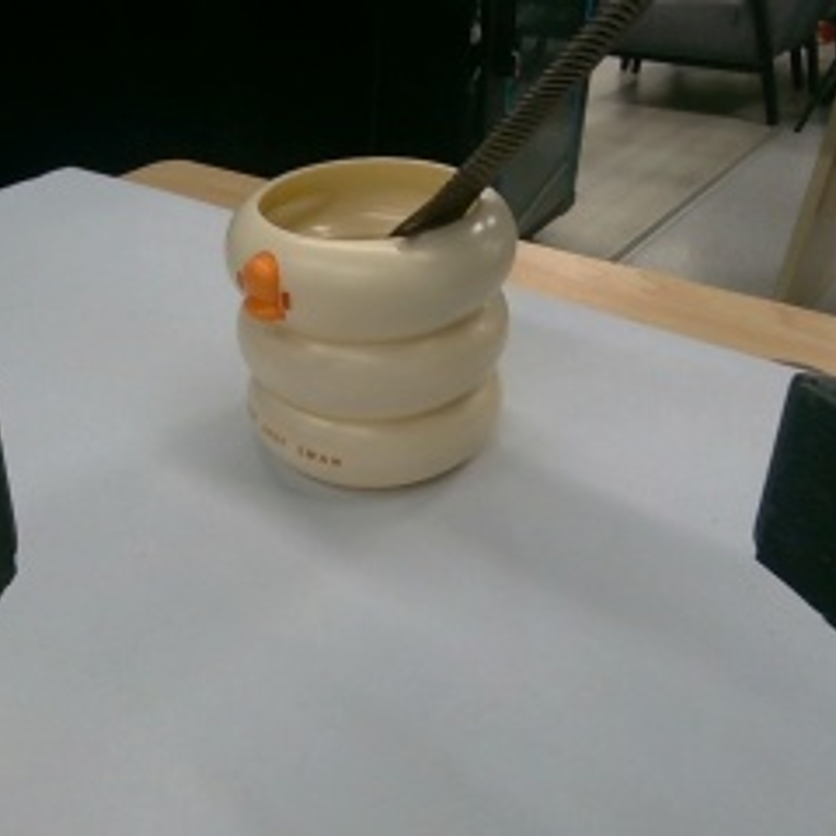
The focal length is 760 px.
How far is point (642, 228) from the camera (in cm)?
214.1
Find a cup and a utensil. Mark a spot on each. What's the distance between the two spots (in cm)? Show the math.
Cup: at (374, 322), depth ≈ 24.1 cm
Utensil: at (531, 113), depth ≈ 23.1 cm
Offset across the image ≈ 7.9 cm
Depth offset = 24.1 - 23.1 = 1.0 cm
Distance = sqrt(offset across the image^2 + depth offset^2) = sqrt(7.9^2 + 1.0^2) = 8.0 cm
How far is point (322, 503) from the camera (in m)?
0.286
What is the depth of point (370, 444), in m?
0.272
